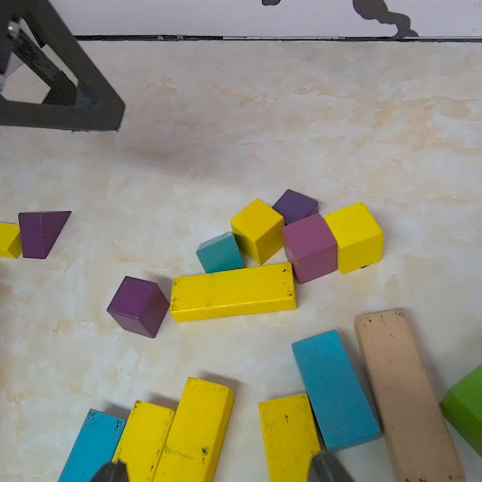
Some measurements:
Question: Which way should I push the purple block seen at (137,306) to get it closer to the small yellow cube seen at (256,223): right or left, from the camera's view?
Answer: Right.

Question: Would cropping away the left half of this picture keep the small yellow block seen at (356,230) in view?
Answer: Yes.

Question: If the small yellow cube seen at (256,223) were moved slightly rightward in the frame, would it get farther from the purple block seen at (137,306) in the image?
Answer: Yes.

